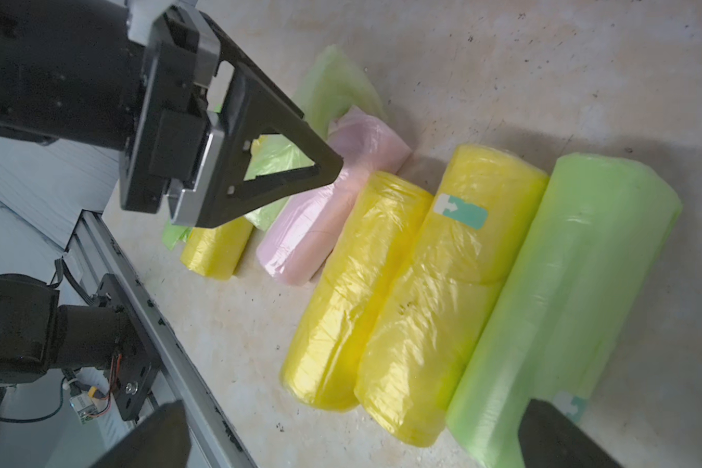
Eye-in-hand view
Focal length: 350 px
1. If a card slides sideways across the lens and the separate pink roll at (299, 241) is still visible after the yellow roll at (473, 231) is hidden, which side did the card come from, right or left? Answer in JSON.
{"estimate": "right"}
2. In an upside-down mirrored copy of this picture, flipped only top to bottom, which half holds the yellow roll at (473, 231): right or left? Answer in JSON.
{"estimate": "right"}
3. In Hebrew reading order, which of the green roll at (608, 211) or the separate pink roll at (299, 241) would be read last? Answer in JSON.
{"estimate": "the separate pink roll"}
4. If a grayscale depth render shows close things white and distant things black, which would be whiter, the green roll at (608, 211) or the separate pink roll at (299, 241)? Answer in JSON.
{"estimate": "the green roll"}
